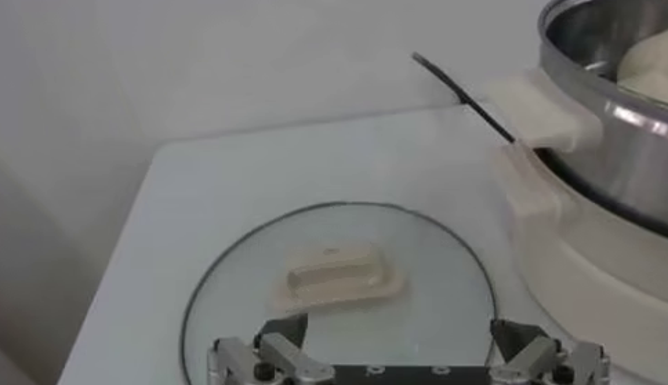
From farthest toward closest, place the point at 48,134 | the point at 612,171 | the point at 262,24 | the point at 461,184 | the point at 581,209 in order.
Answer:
1. the point at 48,134
2. the point at 262,24
3. the point at 461,184
4. the point at 581,209
5. the point at 612,171

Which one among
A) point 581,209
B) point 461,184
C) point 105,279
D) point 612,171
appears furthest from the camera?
point 461,184

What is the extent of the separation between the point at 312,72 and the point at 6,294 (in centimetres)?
62.8

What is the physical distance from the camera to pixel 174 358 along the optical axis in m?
0.393

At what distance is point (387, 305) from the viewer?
406mm

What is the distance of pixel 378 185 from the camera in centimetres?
54.1

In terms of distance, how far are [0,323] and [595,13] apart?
0.992 meters

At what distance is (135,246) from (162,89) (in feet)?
0.734

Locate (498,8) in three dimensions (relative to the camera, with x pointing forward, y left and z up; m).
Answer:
(0.600, -0.221, 0.245)

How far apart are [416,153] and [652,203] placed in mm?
345

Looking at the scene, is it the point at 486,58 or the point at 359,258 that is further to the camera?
the point at 486,58

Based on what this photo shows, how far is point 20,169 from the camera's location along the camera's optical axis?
2.172 feet

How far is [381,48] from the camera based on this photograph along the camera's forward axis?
2.021ft

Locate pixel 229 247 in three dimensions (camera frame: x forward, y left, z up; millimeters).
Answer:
(485, 108, -58)

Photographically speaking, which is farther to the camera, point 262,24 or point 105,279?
point 262,24

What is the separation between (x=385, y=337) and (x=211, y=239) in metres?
0.224

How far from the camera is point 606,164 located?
27.0 cm

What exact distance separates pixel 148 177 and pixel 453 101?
1.426 ft

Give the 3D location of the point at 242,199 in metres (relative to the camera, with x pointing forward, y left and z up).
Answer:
(0.547, 0.106, -0.009)

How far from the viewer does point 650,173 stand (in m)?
0.248

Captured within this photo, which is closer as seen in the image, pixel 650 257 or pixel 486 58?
pixel 650 257

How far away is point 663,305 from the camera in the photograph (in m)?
0.284

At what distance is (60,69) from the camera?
0.592 m
